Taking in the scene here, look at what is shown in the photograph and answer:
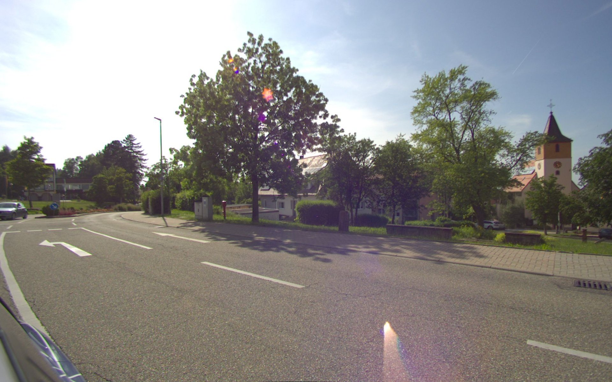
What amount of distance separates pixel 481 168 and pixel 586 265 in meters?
24.3

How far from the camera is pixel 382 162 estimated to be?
27.2 m

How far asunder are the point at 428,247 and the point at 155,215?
2576cm

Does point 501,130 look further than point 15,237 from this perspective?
Yes

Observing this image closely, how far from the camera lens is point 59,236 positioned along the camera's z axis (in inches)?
506

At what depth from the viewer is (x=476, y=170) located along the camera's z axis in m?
28.2

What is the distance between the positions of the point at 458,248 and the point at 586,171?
34.1 meters

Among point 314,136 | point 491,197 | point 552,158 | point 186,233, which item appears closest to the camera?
point 186,233

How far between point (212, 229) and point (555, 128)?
82.7 meters

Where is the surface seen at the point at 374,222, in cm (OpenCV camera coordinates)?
(608, 262, 2644)

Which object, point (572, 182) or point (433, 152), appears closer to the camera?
point (433, 152)

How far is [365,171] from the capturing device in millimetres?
26037

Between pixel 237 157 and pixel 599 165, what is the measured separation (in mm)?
32638

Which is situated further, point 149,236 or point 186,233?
point 186,233

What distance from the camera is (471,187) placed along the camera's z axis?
2813cm

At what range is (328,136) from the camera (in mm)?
21266

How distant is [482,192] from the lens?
111ft

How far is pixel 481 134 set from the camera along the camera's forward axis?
3421 cm

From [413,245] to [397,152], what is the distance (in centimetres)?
2072

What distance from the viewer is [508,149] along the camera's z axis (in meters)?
36.1

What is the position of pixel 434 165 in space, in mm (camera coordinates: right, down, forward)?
(15554, -2785, 37187)

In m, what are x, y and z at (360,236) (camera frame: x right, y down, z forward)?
(2.00, 1.53, 10.71)

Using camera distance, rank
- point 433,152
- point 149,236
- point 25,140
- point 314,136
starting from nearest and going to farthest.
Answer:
1. point 149,236
2. point 314,136
3. point 433,152
4. point 25,140
